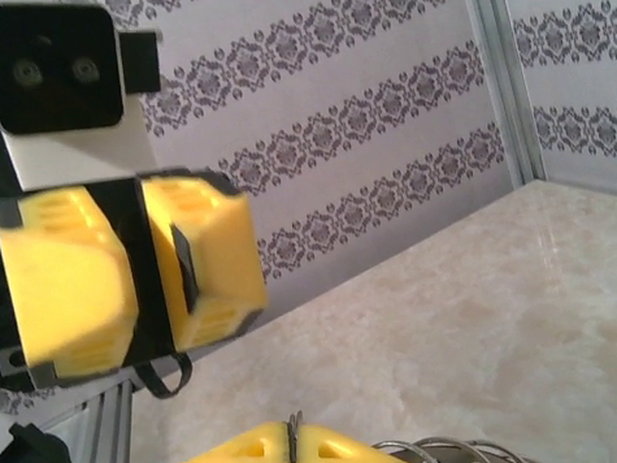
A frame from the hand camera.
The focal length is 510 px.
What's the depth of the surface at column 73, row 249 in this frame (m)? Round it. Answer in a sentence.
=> The surface at column 73, row 249 sits 0.12 metres from the camera.
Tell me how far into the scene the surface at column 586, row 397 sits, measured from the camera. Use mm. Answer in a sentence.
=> The camera is separated from the surface at column 586, row 397 by 421 millimetres.
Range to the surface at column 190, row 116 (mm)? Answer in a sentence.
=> In camera coordinates, the surface at column 190, row 116 has a depth of 704 millimetres.
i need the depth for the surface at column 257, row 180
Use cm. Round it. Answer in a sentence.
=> The surface at column 257, row 180 has a depth from the camera of 75 centimetres.
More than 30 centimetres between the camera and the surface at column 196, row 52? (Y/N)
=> Y.
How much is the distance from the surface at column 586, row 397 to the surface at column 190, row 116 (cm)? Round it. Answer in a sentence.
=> The distance separating the surface at column 586, row 397 and the surface at column 190, row 116 is roughly 57 centimetres.
